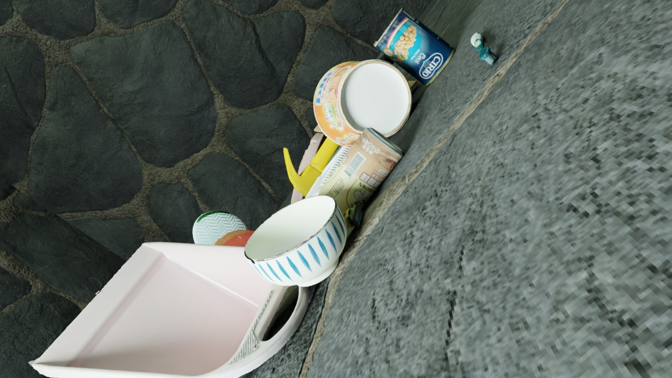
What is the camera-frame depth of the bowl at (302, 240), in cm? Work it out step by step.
Edges: (246, 243), (345, 243)
Real span across the line of sight ≈ 11.1 cm
Apparent span = 345 - 246 = 99 px
Focal length ≈ 480 px
Distance from the camera = focal length × real span / apparent span = 480 × 11.1 / 99 = 53.8 cm
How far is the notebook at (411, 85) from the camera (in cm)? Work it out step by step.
Edges: (316, 133), (417, 83)
Real span across the line of sight ≈ 22.5 cm
Apparent span = √((417 - 316)² + (133 - 83)²) = 113 px
Distance from the camera = focal length × real span / apparent span = 480 × 22.5 / 113 = 95.6 cm
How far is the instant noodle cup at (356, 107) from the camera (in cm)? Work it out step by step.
Edges: (312, 102), (411, 102)
Real span across the line of sight ≈ 16.0 cm
Apparent span = 411 - 312 = 99 px
Distance from the camera = focal length × real span / apparent span = 480 × 16.0 / 99 = 77.6 cm
